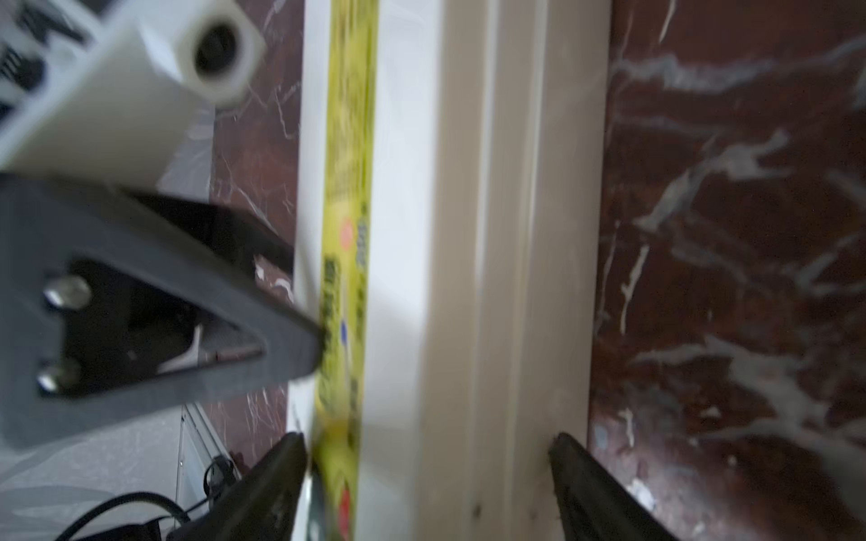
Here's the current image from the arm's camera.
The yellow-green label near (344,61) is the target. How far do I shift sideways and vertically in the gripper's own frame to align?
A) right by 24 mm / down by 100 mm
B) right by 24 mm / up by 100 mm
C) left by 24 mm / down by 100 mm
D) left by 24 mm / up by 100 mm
D
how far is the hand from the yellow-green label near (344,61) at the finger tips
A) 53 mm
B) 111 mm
B
